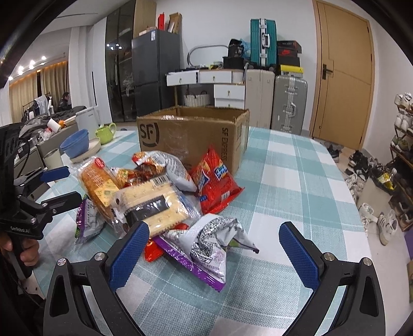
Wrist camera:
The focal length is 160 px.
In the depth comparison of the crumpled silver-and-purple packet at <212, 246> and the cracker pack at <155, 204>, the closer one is the crumpled silver-and-purple packet.
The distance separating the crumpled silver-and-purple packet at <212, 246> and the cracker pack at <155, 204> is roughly 8.1cm.
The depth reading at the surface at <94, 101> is 264.0cm.
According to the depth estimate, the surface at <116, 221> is 15.0cm from the camera.
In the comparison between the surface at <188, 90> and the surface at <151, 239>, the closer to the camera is the surface at <151, 239>.
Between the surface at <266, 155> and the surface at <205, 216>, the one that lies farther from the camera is the surface at <266, 155>.
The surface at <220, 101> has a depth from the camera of 192.9cm.
